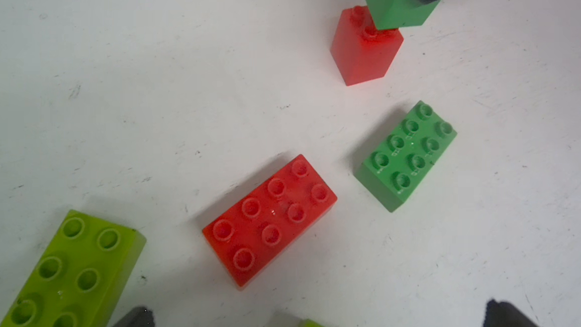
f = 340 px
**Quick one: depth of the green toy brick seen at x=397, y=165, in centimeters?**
Around 19.7 centimeters

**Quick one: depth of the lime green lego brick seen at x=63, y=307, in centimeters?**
Around 13.6 centimeters

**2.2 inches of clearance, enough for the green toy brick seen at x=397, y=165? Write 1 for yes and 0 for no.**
1

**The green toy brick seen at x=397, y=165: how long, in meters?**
Around 0.063 meters

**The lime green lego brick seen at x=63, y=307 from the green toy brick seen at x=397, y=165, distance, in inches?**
Around 6.6 inches

